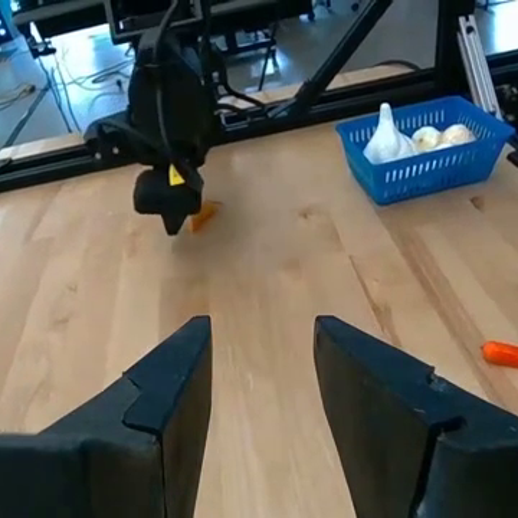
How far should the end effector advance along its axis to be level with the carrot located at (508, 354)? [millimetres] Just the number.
187

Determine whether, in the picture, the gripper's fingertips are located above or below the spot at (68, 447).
Above

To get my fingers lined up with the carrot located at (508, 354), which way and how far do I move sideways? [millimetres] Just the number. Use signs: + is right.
+189

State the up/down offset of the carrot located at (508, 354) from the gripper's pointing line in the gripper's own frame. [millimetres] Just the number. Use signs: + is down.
+115

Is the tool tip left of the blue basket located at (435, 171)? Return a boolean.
True

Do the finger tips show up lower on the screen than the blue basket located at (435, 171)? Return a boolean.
True

